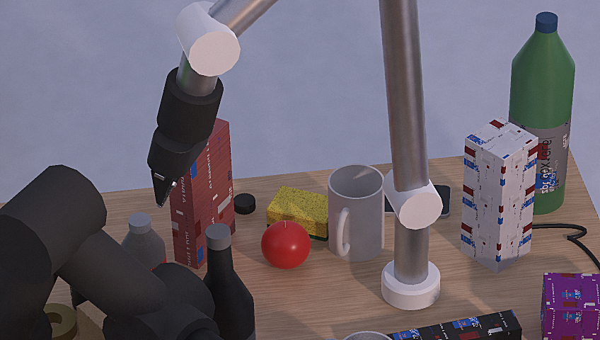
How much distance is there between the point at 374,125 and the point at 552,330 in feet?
4.92

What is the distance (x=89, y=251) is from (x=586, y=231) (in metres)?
0.87

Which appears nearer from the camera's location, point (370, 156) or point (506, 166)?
point (506, 166)

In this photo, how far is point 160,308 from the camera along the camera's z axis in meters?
2.05

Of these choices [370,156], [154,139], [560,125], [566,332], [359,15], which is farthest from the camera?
[359,15]

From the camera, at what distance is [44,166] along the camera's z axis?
12.193 ft

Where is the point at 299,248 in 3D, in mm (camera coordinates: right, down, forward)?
(0, 109, 2477)

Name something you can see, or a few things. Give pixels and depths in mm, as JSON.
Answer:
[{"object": "box", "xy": [498, 194], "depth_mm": 2412}, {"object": "mug", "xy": [356, 212], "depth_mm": 2467}]

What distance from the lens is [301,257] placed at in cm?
248.5

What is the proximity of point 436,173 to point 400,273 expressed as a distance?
29.6cm

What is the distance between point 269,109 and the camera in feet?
12.65

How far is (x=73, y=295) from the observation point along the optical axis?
7.979 feet

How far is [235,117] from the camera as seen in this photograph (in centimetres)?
383.6

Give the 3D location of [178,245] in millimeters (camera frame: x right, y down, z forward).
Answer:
(-170, 106, 2509)

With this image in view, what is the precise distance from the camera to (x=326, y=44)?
13.281 feet

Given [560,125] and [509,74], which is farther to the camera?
[509,74]

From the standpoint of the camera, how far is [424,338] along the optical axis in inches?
91.62

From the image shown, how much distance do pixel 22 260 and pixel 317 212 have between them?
2.294 ft
